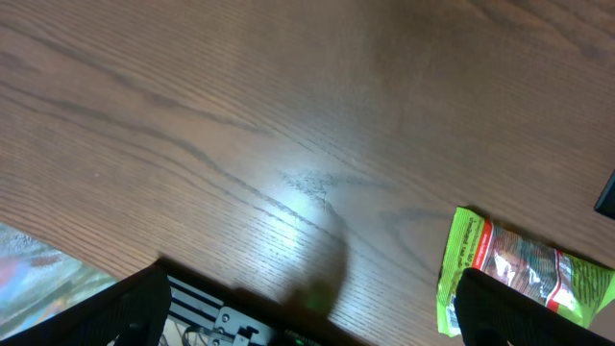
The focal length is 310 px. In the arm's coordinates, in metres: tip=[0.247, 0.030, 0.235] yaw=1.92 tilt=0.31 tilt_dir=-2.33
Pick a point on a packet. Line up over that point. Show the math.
Packet: pixel (564, 283)
Going straight down, the gripper lands at: (342, 164)
Gap right in the image ≈ 0.214 m
Gap up in the image ≈ -0.102 m
Image right, in the arm's axes = (cos(yaw), sin(yaw)) = (cos(1.92), sin(1.92)) = (-0.342, 0.940)
Image up, in the arm's axes = (-sin(yaw), cos(yaw)) = (-0.940, -0.342)
Move = gap right · image right + gap up · image up = 0.214 · (-0.342, 0.940) + (-0.102) · (-0.940, -0.342) = (0.023, 0.236) m
New position = tip + move = (0.247, 0.030) + (0.023, 0.236) = (0.270, 0.266) m
Distance to move = √(0.023² + 0.236²) = 0.237 m
Lined up before the move (within 0.02 m)? 0.237 ≥ 0.02, so no
